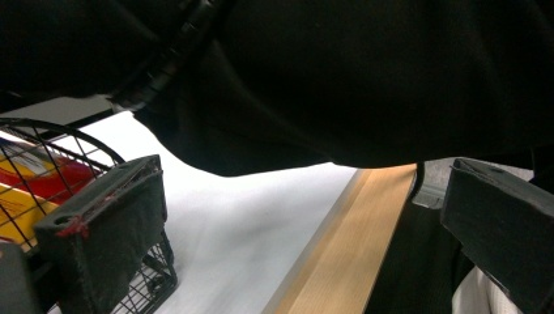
Q: please estimate depth for the surface at (465,237)
A rough figure will do.
A: 80 millimeters
